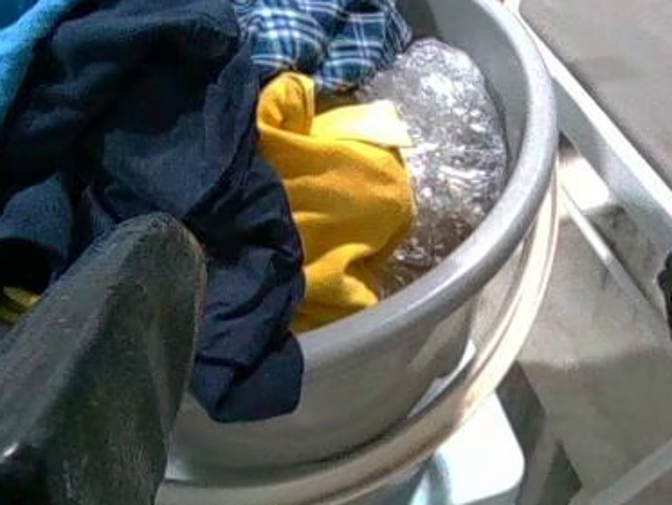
Range to the surface at (492, 186) (centimetres)? Round it. Digits only.
36
What is the depth value of the surface at (570, 276) (centimetres)? Round it. Digits only.
105
The surface at (424, 15) — depth (centimetres)? Round it. Digits only.
45
Tell me the distance from the camera to the surface at (431, 101). Measure in centimetres. Round it. Digits only.
38
What's the spatial distance between the surface at (431, 101) and the surface at (492, 186) (centimetres)? Round it. Digits only.
6
Compare the surface at (269, 309) with the surface at (617, 487): which one is closer to the camera?
surface at (269, 309)
Is the surface at (181, 244) less than 5 cm away from where the picture was taken?
nope
If you stretched a string from the surface at (570, 276) straight to the surface at (617, 487), how long would it be (centimetres)? Round it. Digits only.
33
